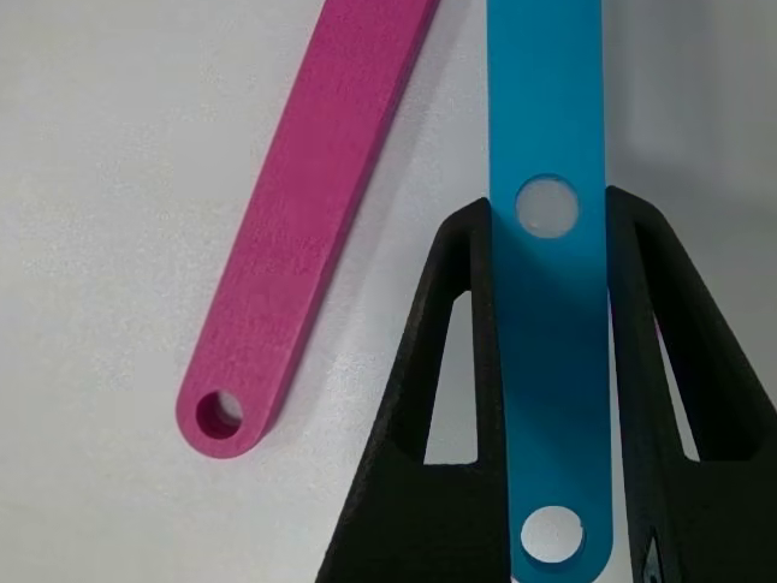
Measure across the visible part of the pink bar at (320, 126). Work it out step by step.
True size: about 1.9 cm
Endpoints: (282, 112), (380, 149)
Size in pixels = sqrt((380 - 282)^2 + (149 - 112)^2) = 105 px
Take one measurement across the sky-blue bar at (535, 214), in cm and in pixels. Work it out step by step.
True size: about 1.8 cm
Endpoints: (494, 216), (604, 213)
Size in pixels = sqrt((604 - 494)^2 + (216 - 213)^2) = 110 px
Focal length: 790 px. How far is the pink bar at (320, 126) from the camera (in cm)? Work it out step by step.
Depth = focal length * true size / size in pixels = 790 * 1.9 / 105 = 14.3 cm
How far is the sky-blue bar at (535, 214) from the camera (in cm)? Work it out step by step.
Depth = focal length * true size / size in pixels = 790 * 1.8 / 110 = 12.9 cm
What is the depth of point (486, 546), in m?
0.077
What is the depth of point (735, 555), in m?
0.075
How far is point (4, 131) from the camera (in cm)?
15.4
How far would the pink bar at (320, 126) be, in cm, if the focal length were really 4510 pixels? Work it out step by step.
Depth = focal length * true size / size in pixels = 4510 * 1.9 / 105 = 81.6 cm
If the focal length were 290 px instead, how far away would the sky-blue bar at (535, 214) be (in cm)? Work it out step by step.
Depth = focal length * true size / size in pixels = 290 * 1.8 / 110 = 4.7 cm
